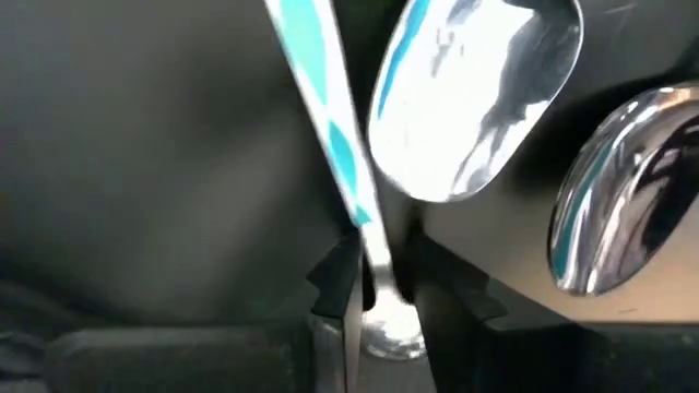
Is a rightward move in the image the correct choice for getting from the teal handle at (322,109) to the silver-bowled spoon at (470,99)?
Yes
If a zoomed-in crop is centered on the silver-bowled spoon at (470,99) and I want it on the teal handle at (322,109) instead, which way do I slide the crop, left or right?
Left
